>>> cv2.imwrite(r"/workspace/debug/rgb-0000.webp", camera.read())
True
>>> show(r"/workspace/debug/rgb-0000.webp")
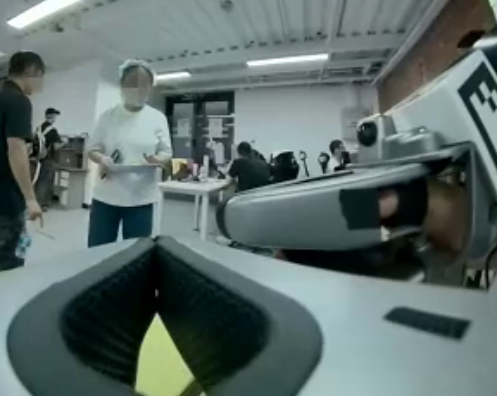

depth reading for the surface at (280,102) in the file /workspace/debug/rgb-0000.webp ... 5.27 m
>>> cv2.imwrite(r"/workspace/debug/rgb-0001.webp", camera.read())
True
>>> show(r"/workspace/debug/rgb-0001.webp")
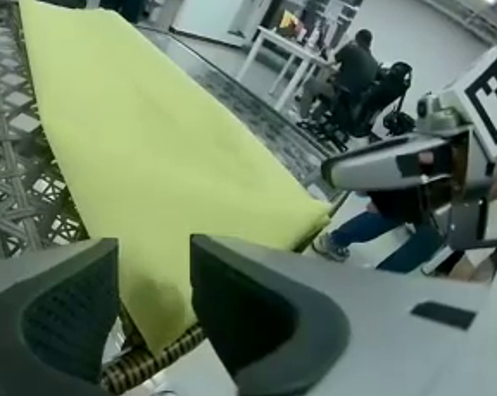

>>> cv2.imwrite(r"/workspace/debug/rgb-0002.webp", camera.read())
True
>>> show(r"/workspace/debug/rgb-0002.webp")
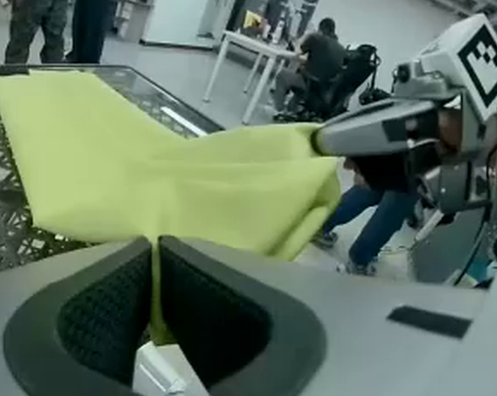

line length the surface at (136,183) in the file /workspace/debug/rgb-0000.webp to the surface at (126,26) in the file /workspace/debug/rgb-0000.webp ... 2.80 m
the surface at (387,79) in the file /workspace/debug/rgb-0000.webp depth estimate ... 4.61 m
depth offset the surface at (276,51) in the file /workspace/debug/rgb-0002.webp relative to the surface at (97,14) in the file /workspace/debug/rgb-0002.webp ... 0.64 m
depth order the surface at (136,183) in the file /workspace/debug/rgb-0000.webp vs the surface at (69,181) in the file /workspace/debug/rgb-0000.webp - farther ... the surface at (69,181) in the file /workspace/debug/rgb-0000.webp
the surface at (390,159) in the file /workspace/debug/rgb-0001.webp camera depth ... 0.22 m
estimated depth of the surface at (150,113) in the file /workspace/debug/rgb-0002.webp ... 0.53 m
